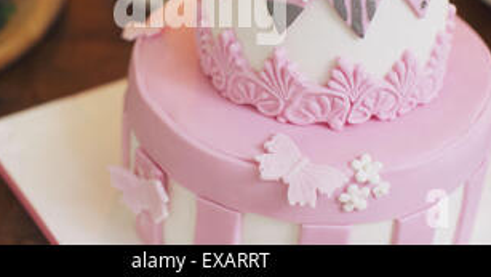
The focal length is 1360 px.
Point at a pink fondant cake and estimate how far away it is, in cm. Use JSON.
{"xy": [311, 74], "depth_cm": 78.4}
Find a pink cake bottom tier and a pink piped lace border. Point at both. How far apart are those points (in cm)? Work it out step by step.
Pink cake bottom tier: at (303, 164), depth: about 77.4 cm
Pink piped lace border: at (331, 95), depth: about 78.7 cm
Gap across the image: about 4.2 cm
Depth gap = 78.7 - 77.4 = 1.3 cm
Distance = sqrt(gap across the image^2 + depth gap^2) = sqrt(4.2^2 + 1.3^2) = 4.4 cm
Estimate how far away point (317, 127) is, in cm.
80.2
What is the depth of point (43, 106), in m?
0.983
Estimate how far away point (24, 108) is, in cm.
99.9
